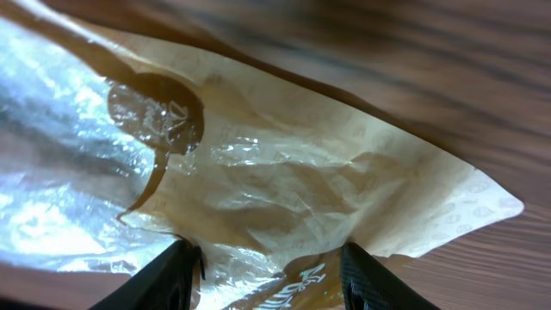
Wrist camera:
<question>How much distance separates the camera from point <238, 105>?
Options: 135 millimetres | 74 millimetres</question>
<answer>74 millimetres</answer>
<question>does point <298, 50> sit closer to the lens than point <513, 195> does
Options: No | Yes</question>
<answer>Yes</answer>
<question>depth of point <282, 265>
Options: 510 millimetres | 300 millimetres | 177 millimetres | 104 millimetres</question>
<answer>104 millimetres</answer>
